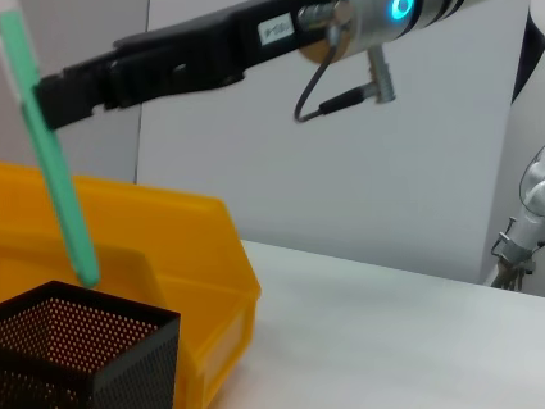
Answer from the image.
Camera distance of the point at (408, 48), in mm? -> 820mm.
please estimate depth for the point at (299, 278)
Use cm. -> 76.6cm.
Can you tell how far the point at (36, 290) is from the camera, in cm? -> 36.8cm.
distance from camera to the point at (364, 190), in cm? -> 86.2cm.
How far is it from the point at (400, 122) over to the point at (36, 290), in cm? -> 54.7cm.
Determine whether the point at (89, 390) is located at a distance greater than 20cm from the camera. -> Yep.
